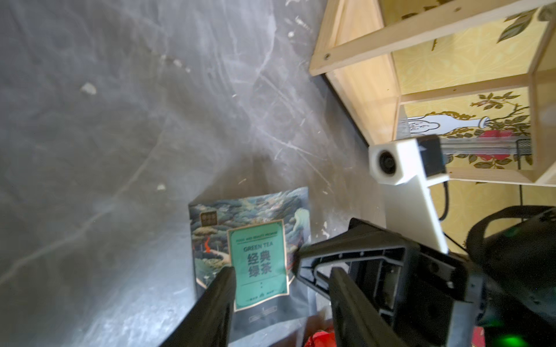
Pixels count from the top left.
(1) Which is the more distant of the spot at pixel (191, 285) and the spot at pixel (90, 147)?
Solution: spot at pixel (191, 285)
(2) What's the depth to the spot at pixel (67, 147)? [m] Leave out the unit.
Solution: 0.079
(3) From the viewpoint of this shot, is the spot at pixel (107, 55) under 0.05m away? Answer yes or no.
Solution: No.
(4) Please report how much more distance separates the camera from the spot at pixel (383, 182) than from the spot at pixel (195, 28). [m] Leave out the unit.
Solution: 0.058
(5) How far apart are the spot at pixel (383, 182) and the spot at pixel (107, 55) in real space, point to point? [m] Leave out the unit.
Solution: 0.200
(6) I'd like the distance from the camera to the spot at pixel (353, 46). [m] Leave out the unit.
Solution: 0.175
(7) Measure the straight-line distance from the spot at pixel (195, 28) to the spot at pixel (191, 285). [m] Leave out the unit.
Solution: 0.146
